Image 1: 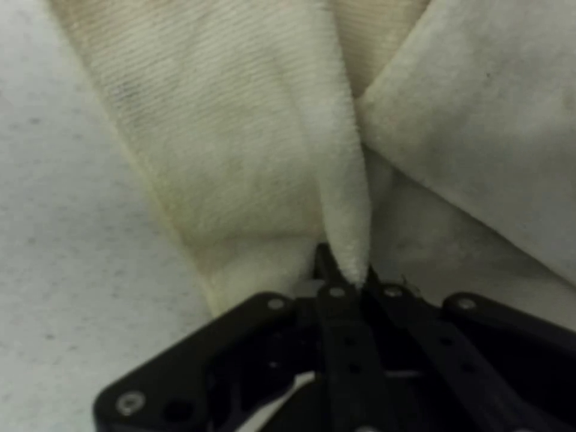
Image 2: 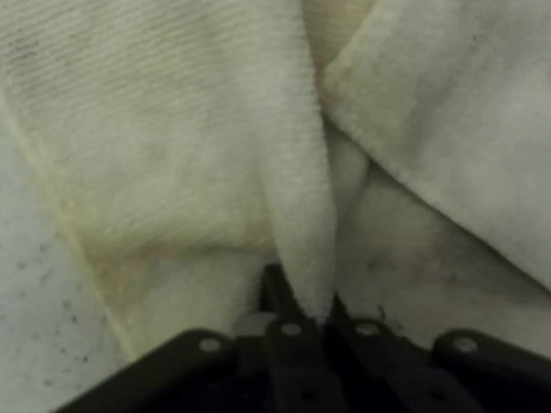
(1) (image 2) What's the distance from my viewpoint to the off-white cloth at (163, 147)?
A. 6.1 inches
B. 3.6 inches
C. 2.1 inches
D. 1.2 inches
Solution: A
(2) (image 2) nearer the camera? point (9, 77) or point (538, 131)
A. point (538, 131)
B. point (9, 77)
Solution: B
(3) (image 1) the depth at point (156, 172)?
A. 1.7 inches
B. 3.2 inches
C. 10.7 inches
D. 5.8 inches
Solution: D
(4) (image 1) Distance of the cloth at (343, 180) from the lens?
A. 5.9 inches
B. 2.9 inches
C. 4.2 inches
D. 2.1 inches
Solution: A
